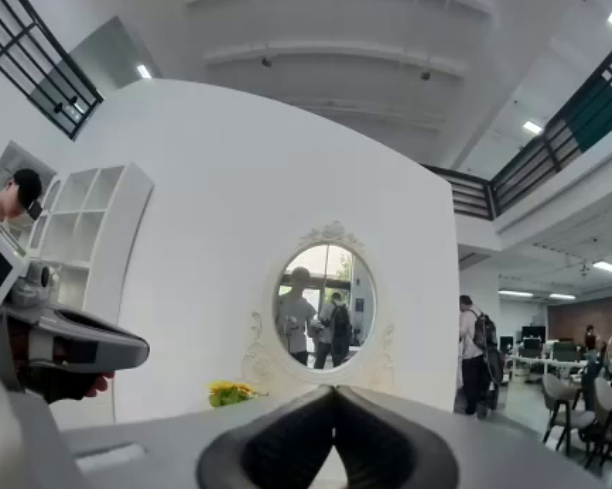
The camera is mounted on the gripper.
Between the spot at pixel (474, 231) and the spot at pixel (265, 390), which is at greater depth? The spot at pixel (474, 231).
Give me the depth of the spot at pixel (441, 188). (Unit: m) 1.09 metres.
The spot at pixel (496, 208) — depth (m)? 2.59 metres.
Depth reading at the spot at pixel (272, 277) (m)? 0.93 metres.
